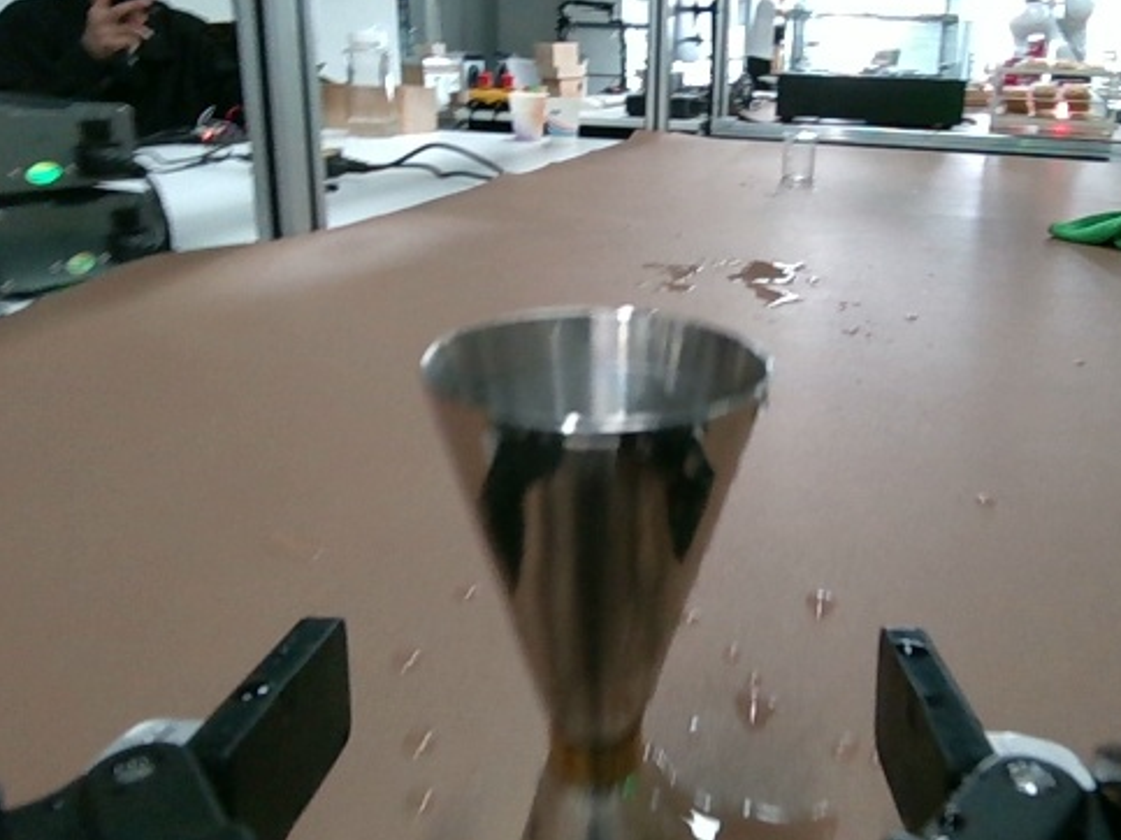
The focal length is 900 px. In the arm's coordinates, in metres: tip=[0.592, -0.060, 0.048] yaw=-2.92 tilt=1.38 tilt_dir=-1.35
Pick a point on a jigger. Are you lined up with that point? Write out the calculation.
Jigger: at (553, 449)
Spot straight below the gripper: (614, 709)
Error right in the picture ≈ -0.007 m
Error up in the picture ≈ -0.021 m, after correcting for the viewing angle (in raw pixels, the point is above the landing spot)
Picture right, in the arm's axes = (cos(yaw), sin(yaw)) = (cos(-2.92), sin(-2.92)) = (-0.976, -0.220)
Picture up, in the arm's axes = (-sin(yaw), cos(yaw)) = (0.220, -0.976)
Move = error right × picture right + error up × picture up = -0.007 × (-0.976, -0.220) + (-0.021) × (0.220, -0.976) = (0.002, 0.022) m
Goal = tip + move = (0.592, -0.060) + (0.002, 0.022) = (0.594, -0.038) m
Length of the move = √(0.002² + 0.022²) = 0.022 m
Lined up (within 0.02 m)? 0.022 ≥ 0.02, so no
